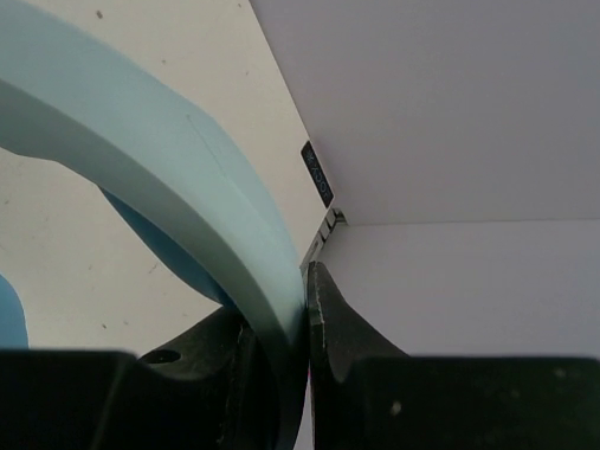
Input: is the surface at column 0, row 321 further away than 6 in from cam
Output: yes
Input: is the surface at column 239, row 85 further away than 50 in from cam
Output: no
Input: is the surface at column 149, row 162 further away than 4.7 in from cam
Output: no
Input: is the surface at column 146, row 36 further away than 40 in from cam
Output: no
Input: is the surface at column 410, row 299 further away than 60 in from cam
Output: no
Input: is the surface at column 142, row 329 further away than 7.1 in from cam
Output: yes
